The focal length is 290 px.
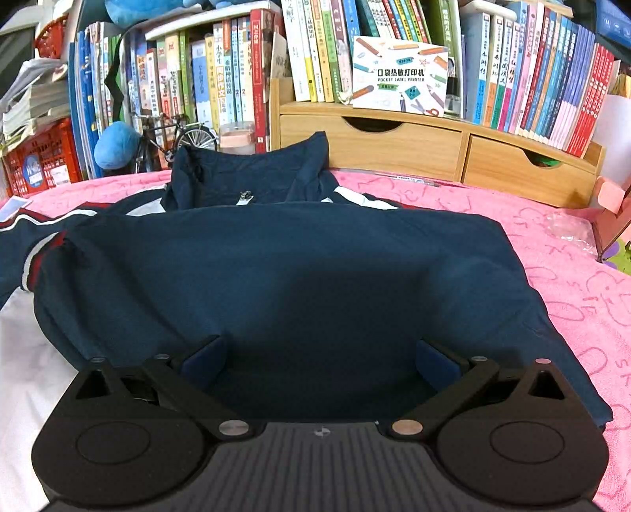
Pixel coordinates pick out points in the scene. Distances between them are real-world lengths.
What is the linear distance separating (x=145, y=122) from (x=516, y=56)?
0.550 metres

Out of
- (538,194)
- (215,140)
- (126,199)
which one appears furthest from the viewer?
(215,140)

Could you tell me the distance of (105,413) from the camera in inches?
1.97

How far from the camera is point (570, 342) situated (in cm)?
14.9

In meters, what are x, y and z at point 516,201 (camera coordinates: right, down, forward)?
(0.253, -0.092, 0.319)

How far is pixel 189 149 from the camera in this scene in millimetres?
304

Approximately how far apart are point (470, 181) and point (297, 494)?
0.394 m

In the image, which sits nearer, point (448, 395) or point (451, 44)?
point (448, 395)

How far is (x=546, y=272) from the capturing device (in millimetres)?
210

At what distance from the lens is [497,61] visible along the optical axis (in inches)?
10.12

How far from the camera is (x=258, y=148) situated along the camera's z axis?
36.7 cm

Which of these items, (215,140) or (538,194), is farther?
(215,140)

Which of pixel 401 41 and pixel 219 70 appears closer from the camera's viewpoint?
pixel 401 41

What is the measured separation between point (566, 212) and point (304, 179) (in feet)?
1.203

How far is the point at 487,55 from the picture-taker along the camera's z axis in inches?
10.20

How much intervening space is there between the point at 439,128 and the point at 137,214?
0.354 meters

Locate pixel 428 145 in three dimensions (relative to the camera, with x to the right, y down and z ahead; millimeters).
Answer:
(131, -158, 327)

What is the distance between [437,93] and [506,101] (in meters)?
0.107

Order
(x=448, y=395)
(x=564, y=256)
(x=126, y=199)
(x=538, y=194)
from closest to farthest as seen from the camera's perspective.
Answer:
(x=448, y=395), (x=564, y=256), (x=126, y=199), (x=538, y=194)

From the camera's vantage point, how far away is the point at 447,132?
0.313 metres

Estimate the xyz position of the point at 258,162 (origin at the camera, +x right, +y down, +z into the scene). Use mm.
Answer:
(-70, -121, 307)

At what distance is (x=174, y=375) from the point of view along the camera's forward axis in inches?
2.99

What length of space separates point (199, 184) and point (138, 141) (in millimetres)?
194
